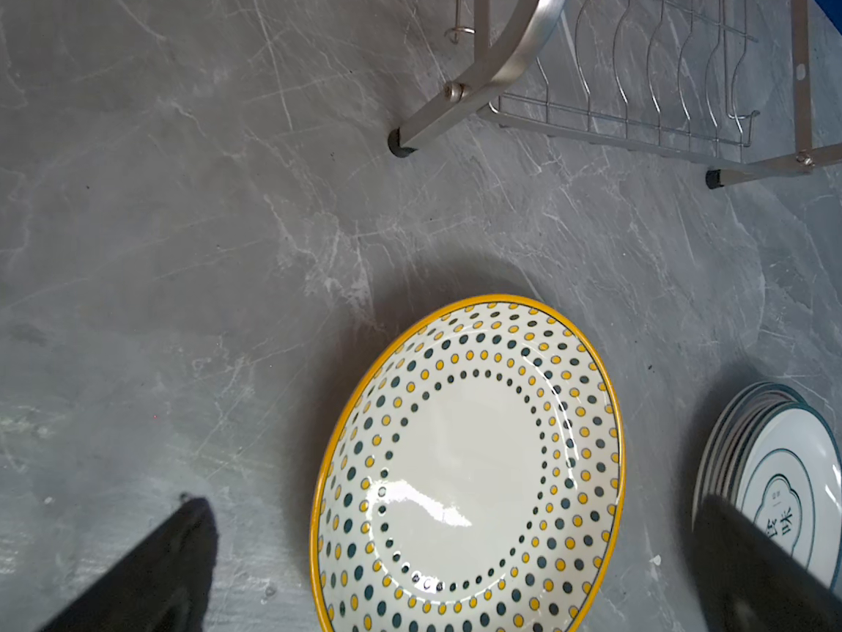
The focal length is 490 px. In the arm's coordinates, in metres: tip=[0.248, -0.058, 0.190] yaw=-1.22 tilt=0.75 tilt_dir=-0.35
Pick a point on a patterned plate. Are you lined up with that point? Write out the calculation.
Patterned plate: pixel (472, 483)
Where the gripper would land if lowered straight down: (266, 381)
Gap right in the picture ≈ 0.119 m
Gap up in the picture ≈ -0.066 m
Picture right, in the arm's axes = (cos(yaw), sin(yaw)) = (cos(-1.22), sin(-1.22)) = (0.344, -0.939)
Picture up, in the arm's axes = (-sin(yaw), cos(yaw)) = (0.939, 0.344)
Move = gap right × picture right + gap up × picture up = 0.119 × (0.344, -0.939) + (-0.066) × (0.939, 0.344) = (-0.021, -0.134) m
Goal = tip + move = (0.248, -0.058) + (-0.021, -0.134) = (0.227, -0.192) m
Length of the move = √((-0.021)² + (-0.134)²) = 0.136 m
Lined up (within 0.02 m)? 0.136 ≥ 0.02, so no
